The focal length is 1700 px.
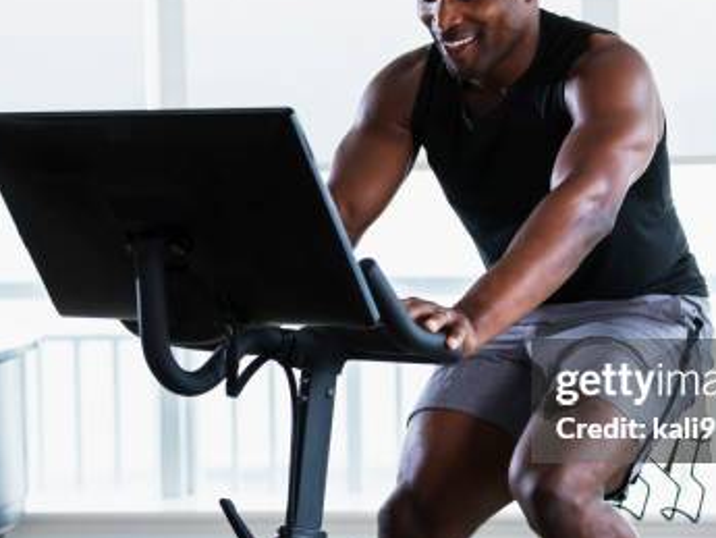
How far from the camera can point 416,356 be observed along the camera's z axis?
71.3 inches

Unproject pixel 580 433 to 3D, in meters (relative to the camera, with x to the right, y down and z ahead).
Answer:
(0.32, 0.23, 2.42)

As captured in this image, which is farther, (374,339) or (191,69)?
(191,69)

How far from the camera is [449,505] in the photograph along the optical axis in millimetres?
2575

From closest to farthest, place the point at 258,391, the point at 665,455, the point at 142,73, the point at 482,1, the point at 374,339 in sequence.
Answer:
the point at 374,339
the point at 482,1
the point at 665,455
the point at 142,73
the point at 258,391

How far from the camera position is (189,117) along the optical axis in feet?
5.56

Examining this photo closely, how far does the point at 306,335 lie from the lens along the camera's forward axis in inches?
76.2

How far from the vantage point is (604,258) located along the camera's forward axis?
2.65 metres

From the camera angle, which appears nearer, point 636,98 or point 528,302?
point 528,302

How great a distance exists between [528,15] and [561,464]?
0.66 metres

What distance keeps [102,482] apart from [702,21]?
4.66m

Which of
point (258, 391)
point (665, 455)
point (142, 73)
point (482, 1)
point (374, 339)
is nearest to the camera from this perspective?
point (374, 339)

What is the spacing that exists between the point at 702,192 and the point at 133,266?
8.86 metres

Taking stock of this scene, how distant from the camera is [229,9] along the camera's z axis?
12.9 ft

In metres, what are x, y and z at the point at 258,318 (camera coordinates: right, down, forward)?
(-0.11, 0.05, 1.86)

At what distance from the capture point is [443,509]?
8.42 feet

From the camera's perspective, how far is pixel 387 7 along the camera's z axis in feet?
12.9

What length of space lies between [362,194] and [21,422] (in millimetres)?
1169

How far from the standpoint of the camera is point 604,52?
2487mm

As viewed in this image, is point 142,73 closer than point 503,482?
No

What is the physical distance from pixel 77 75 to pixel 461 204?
1.48 m

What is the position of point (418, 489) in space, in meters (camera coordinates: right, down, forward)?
(0.09, 0.33, 2.57)

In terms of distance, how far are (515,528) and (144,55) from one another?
1.35m
